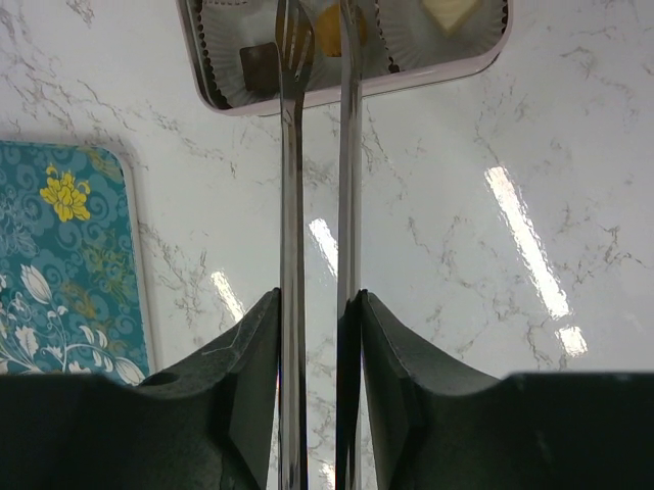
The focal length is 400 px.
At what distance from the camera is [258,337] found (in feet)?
0.33

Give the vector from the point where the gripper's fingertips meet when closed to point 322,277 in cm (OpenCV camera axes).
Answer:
(0.0, 0.4, 17.2)

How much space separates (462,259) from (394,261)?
4.8 centimetres

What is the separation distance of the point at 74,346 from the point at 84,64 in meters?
0.29

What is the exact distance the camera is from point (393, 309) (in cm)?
31.0

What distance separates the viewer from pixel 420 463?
0.212 feet

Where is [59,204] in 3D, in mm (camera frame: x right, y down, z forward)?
(-257, -40, 383)

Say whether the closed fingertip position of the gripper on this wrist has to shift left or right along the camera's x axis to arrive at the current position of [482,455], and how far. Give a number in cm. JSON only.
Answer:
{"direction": "right", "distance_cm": 1.9}

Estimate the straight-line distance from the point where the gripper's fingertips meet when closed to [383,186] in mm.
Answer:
156

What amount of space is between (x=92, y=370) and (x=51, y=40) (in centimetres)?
33.1

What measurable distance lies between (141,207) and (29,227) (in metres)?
0.15

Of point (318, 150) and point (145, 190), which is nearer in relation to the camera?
point (318, 150)

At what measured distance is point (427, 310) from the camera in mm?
301

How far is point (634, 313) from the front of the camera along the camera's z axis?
0.844 feet

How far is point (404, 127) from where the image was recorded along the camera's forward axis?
0.884 feet

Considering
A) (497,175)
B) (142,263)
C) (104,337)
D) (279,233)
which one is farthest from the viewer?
(104,337)

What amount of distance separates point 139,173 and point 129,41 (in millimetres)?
105

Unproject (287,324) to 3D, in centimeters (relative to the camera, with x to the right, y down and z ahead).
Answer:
(-1.3, 2.6, 13.5)

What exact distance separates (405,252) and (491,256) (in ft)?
0.19

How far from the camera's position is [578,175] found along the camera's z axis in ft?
0.80

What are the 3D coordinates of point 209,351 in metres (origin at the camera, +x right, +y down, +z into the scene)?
(-0.026, 0.024, 0.091)

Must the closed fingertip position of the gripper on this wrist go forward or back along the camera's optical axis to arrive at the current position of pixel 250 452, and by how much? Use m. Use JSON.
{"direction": "back", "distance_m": 0.065}

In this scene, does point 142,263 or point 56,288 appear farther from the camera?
point 56,288

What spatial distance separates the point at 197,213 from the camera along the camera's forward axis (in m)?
0.34

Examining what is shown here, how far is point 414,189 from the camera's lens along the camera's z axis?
279 mm

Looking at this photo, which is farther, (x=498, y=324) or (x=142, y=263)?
(x=142, y=263)

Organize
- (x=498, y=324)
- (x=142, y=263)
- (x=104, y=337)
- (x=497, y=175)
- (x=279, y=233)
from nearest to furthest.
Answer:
(x=497, y=175) < (x=498, y=324) < (x=279, y=233) < (x=142, y=263) < (x=104, y=337)
